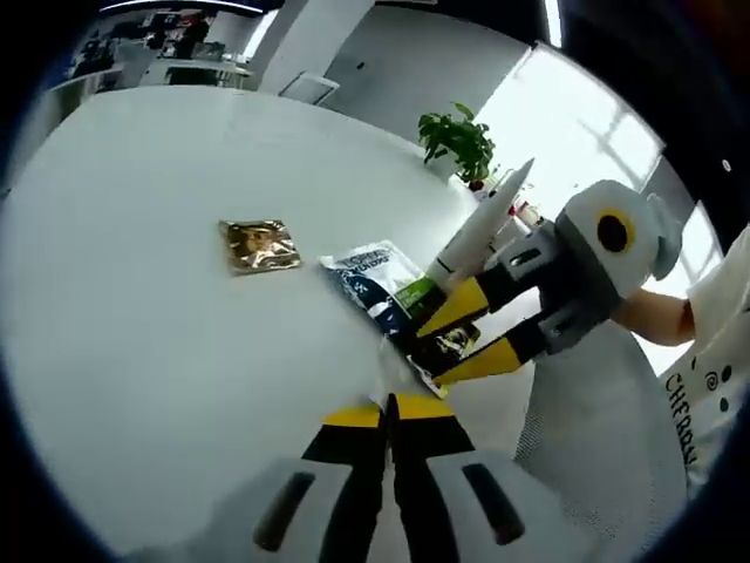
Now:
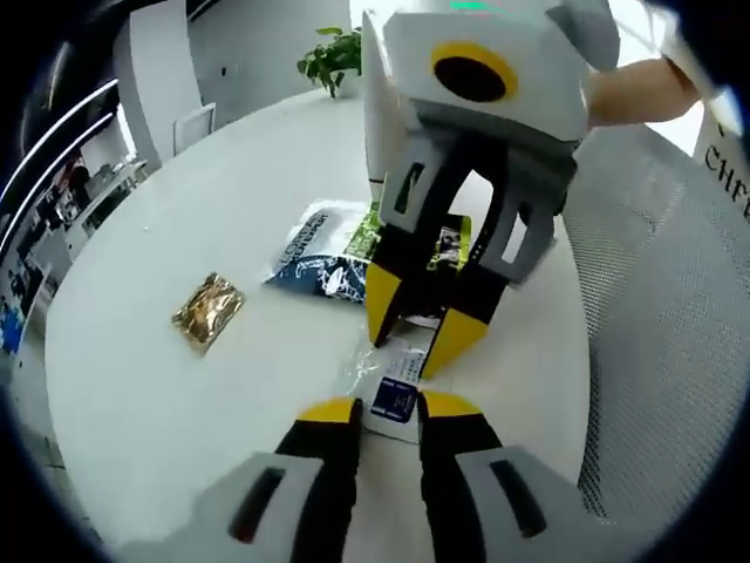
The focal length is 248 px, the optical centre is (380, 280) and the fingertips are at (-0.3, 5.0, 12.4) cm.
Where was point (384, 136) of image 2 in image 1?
[476, 241]
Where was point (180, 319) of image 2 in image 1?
[228, 230]
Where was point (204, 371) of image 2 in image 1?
[231, 293]
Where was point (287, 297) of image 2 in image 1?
[336, 292]
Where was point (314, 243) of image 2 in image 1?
[375, 271]
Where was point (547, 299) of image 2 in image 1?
[502, 409]
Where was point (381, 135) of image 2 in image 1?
[474, 241]
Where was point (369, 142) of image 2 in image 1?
[462, 238]
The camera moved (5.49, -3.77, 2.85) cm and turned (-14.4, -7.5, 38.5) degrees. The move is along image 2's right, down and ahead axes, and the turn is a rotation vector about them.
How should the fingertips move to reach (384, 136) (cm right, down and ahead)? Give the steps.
Match in image 1: (476, 241)
Lens distortion: large, but it mostly cancels out here
With the camera's turn undone = (476, 241) rotated by (14.4, 7.5, -38.5) degrees = (450, 100)
Disparity in x = 450 - 384 = 66 px
Pixels from centre = 450 - 380 = 70 px
Depth = (focal length * move right - pixels from centre * move ahead) / disparity = (248 * 5.49 - 70 * 2.85) / 66 = (1361.52 - 199.5) / 66 = 1162.02 / 66 = 17.6 cm
Right of the camera: about 0.4 cm
Down from the camera: about -11.6 cm
From the fingertips = (right, down, depth) - fingertips = (0.4, -11.6, 17.6) - (-0.3, 5.0, 12.4) = (0.7, -16.6, 5.2) cm
Is that point where the fingertips would close? no
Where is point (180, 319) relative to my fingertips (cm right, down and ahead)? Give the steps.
Match in image 1: (228, 230)
Lens distortion: too large to triangulate
Estimated depth: about 16.3 cm
Right of the camera: about -17.6 cm
Down from the camera: about 3.4 cm
From the fingertips = (right, down, depth) - fingertips = (-17.6, 3.4, 16.3) - (-0.3, 5.0, 12.4) = (-17.3, -1.6, 3.9) cm
Is that point where the fingertips would close? no
